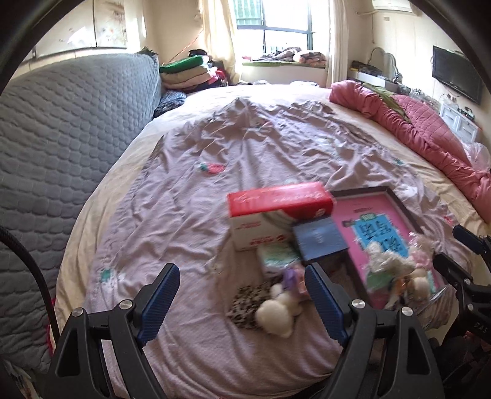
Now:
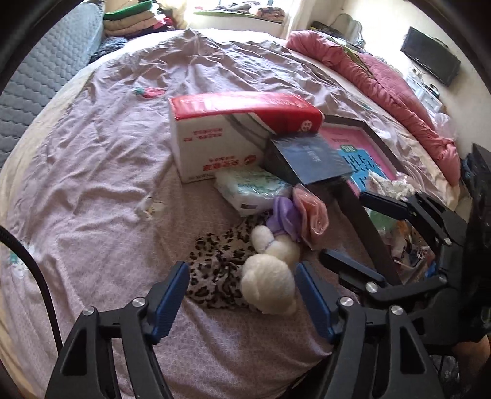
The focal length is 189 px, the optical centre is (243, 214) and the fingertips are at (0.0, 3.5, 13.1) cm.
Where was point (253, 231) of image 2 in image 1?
[272, 286]
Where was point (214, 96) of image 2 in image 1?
[255, 195]
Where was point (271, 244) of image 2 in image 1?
[279, 294]
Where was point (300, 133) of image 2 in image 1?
[316, 218]
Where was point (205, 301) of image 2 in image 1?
[239, 323]
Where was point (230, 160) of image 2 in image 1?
[268, 238]
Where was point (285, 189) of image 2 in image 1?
[295, 262]
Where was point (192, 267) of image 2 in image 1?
[235, 303]
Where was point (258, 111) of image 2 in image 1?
[284, 208]
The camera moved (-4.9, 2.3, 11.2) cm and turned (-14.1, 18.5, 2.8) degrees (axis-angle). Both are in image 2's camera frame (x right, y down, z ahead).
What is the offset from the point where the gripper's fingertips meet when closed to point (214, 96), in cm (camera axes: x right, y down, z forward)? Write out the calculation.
Match in image 1: (255, 195)
Lens distortion: too large to triangulate
Depth ≈ 17.6 cm
Right of the camera ≈ -3.3 cm
Down from the camera ≈ -12.9 cm
From the fingertips = (right, down, depth) - fingertips = (-3.3, -12.9, 17.6) - (0.0, 3.5, 13.1) = (-3.3, -16.4, 4.5) cm
Between the fingers? no
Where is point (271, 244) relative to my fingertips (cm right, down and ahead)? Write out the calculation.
Match in image 1: (279, 294)
Lens distortion: too large to triangulate
Depth ≈ 14.1 cm
Right of the camera = (x - centre x) * depth / focal length = (271 - 243) * 14.1 / 189 = 2.1 cm
Down from the camera = (y - centre y) * depth / focal length = (244 - 214) * 14.1 / 189 = 2.2 cm
From the fingertips = (right, down, depth) - fingertips = (2.1, 2.2, 14.1) - (0.0, 3.5, 13.1) = (2.1, -1.3, 1.0) cm
Between the fingers? maybe
